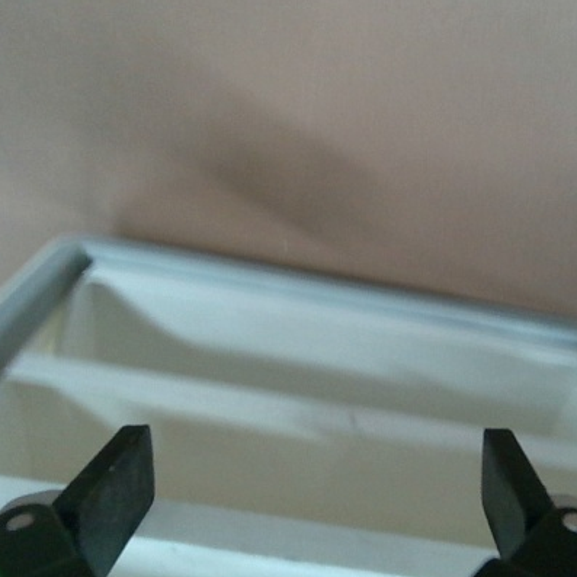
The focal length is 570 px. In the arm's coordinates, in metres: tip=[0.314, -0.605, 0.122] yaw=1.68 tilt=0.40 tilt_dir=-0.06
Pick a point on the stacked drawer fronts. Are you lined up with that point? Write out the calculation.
Stacked drawer fronts: pixel (319, 422)
Going straight down, the gripper lands at: (349, 249)
Error right in the image ≈ -0.006 m
Error up in the image ≈ -0.025 m
Image right, in the arm's axes = (cos(yaw), sin(yaw)) = (cos(1.68), sin(1.68)) = (-0.109, 0.994)
Image up, in the arm's axes = (-sin(yaw), cos(yaw)) = (-0.994, -0.109)
Move = error right * image right + error up * image up = -0.006 * (-0.109, 0.994) + (-0.025) * (-0.994, -0.109) = (0.026, -0.003) m
Goal = tip + move = (0.314, -0.605) + (0.026, -0.003) = (0.340, -0.608) m
Length of the move = sqrt(0.026^2 + (-0.003)^2) = 0.026 m
Lined up (within 0.02 m)? 0.026 >= 0.02, so no
